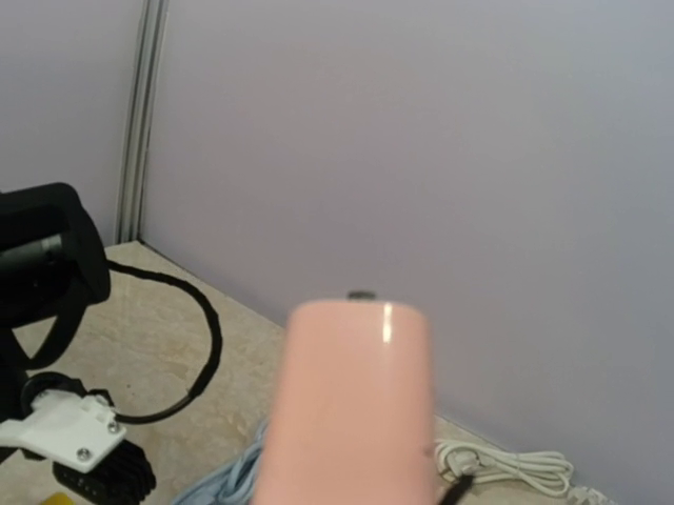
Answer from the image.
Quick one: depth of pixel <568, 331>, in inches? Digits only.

23.0

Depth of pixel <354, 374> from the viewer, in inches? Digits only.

3.2

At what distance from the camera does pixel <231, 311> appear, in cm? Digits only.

79.2

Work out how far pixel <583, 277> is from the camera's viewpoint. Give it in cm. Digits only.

56.4

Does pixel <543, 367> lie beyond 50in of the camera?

no

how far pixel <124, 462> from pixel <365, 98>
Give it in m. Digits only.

0.529

